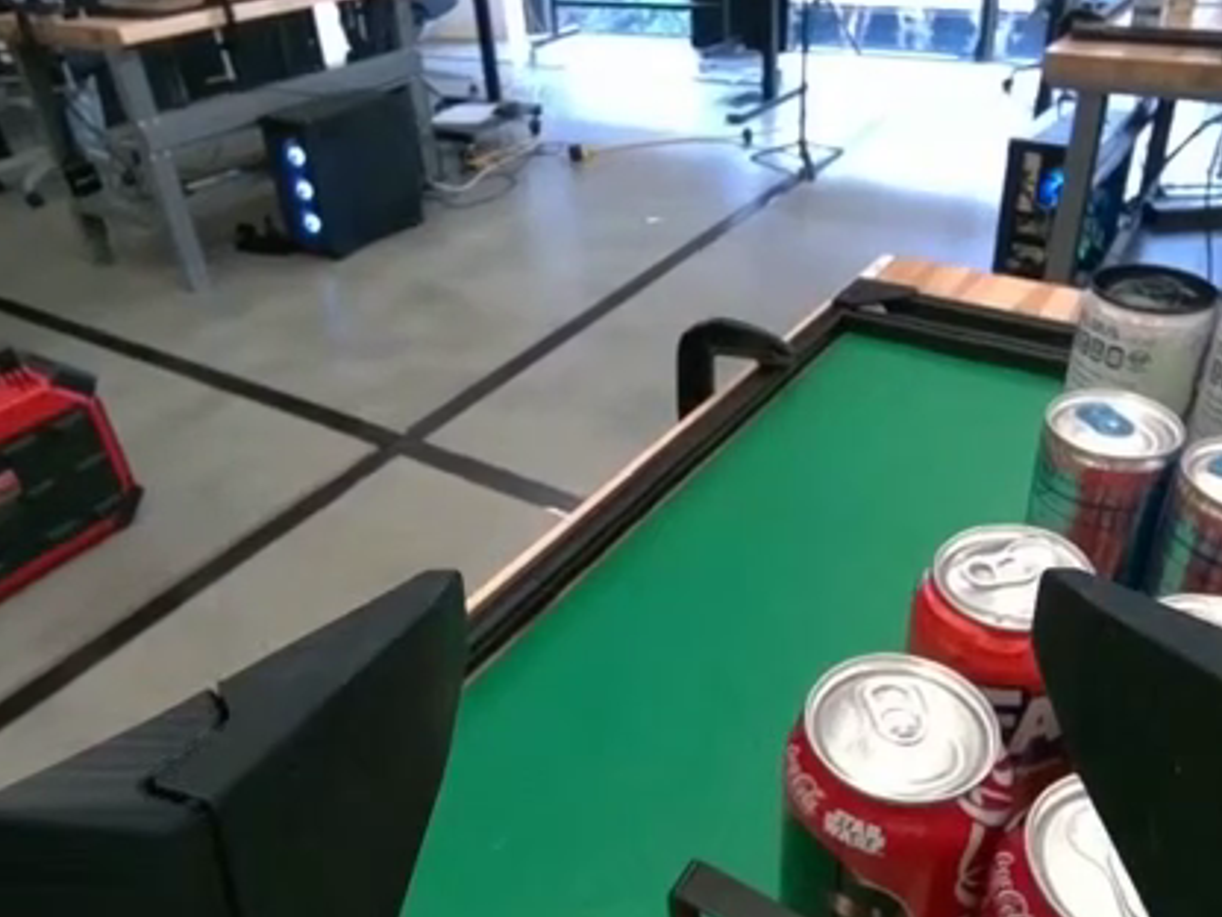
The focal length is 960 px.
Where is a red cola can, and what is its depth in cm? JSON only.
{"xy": [897, 774], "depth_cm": 26.0}
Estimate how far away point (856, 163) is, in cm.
420.9
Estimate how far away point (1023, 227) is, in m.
2.65
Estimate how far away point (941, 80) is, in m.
4.83
